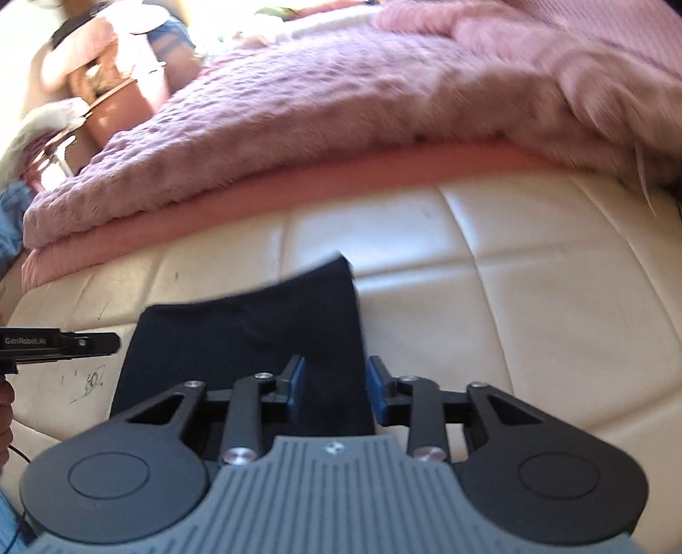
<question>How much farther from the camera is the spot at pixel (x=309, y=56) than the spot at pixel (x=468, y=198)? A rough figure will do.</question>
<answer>roughly 0.64 m</answer>
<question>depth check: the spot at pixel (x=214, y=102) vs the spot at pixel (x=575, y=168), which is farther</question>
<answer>the spot at pixel (x=214, y=102)</answer>
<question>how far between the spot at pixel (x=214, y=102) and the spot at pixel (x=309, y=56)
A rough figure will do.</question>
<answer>roughly 0.47 m</answer>
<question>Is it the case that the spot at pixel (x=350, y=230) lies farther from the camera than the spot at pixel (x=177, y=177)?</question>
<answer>no</answer>
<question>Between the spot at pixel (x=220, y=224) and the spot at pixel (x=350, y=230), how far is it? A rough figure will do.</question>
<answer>roughly 0.20 m</answer>
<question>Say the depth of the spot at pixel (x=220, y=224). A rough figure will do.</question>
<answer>roughly 0.43 m</answer>
